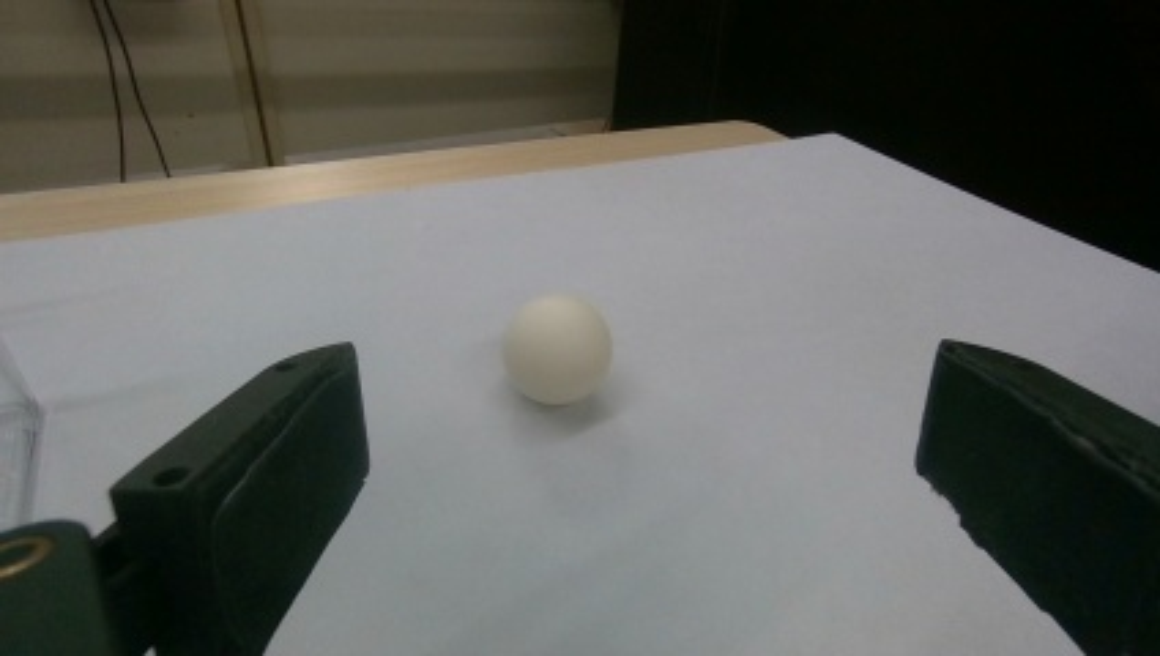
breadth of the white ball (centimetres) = 3.7
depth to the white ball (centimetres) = 20.1
